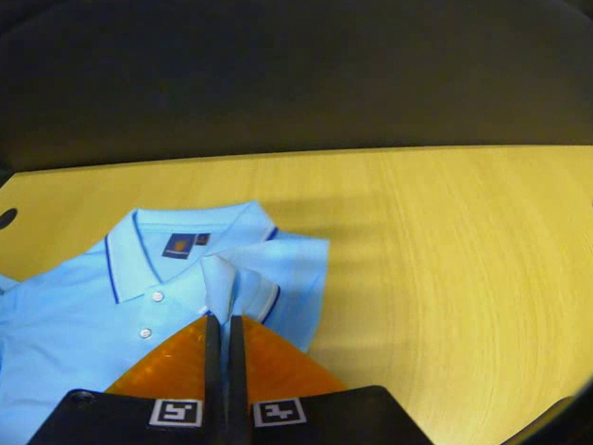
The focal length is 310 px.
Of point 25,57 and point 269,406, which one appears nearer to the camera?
point 269,406

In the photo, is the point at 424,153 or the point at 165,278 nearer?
the point at 165,278

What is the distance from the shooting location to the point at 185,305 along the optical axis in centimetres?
22.3

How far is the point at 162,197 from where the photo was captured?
0.323 meters

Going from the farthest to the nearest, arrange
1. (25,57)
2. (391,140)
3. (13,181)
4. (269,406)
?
(13,181)
(391,140)
(25,57)
(269,406)

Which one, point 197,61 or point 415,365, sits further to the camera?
point 197,61

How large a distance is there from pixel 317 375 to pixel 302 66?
0.242 m

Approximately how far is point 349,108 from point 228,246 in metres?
0.186

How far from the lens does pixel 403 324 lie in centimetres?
20.5

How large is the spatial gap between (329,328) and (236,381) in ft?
0.443

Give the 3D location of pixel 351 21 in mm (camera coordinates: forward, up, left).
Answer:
(179, 164, -53)

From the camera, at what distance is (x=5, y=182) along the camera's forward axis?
0.399 m

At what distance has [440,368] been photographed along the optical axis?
0.175 m

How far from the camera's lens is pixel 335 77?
23.3 cm

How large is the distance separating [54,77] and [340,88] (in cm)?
28.4

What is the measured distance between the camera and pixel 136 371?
0.082 metres

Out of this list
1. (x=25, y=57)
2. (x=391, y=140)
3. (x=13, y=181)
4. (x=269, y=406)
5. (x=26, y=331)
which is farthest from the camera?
(x=13, y=181)

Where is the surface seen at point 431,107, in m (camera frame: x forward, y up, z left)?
(0.264, 0.121, -0.142)

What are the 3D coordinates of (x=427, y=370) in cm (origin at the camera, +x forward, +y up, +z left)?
(17.6, -11.9, -9.9)

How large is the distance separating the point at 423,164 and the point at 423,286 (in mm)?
158

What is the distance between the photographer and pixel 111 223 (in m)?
0.301

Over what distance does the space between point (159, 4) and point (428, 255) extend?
1.023 feet

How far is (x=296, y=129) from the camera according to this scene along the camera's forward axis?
308 mm
